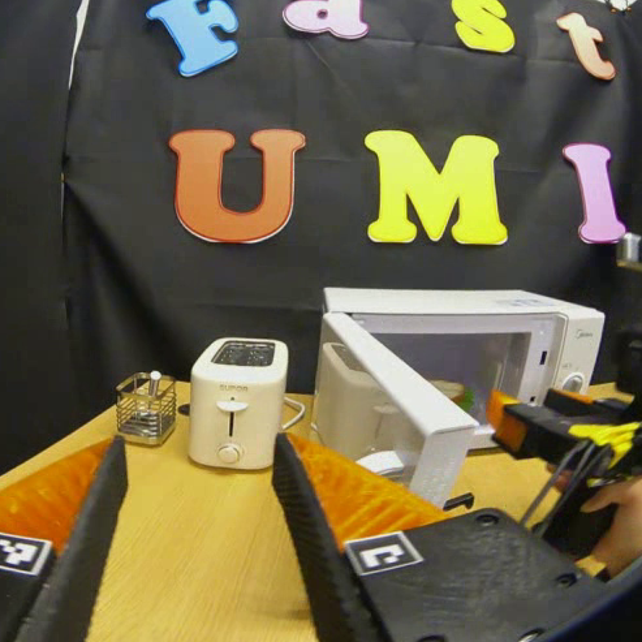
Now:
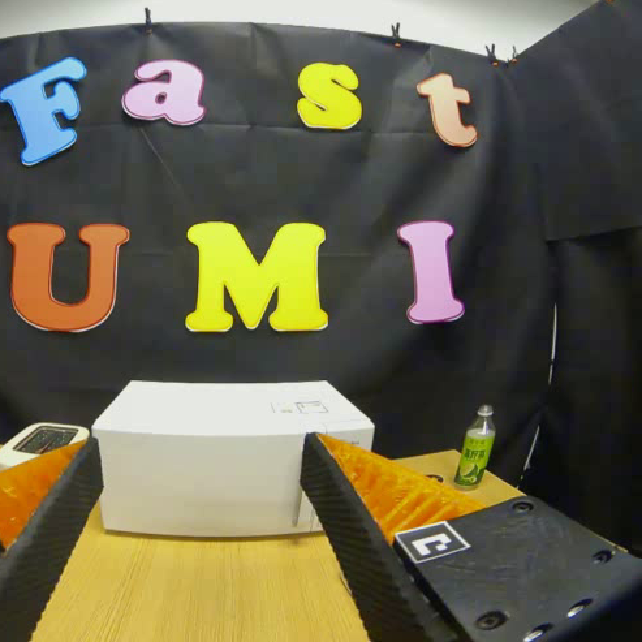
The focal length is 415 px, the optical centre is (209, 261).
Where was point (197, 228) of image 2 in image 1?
[374, 136]
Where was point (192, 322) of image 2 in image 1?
[374, 231]
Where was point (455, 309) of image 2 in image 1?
[619, 231]
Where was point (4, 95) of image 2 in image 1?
[153, 13]
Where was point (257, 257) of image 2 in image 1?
[436, 167]
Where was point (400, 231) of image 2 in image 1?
[565, 151]
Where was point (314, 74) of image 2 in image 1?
[465, 2]
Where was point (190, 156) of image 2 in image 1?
[360, 68]
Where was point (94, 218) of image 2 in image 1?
[266, 124]
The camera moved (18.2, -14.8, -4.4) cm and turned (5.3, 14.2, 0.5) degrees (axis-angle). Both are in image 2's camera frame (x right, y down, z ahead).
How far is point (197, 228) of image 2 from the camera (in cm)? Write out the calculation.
Same point in image 1: (374, 136)
Lens distortion: too large to triangulate
Depth by eye ≈ 98.3 cm
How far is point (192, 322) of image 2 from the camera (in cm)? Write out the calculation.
Same point in image 1: (374, 231)
Lens distortion: too large to triangulate
Depth by eye ≈ 94.3 cm
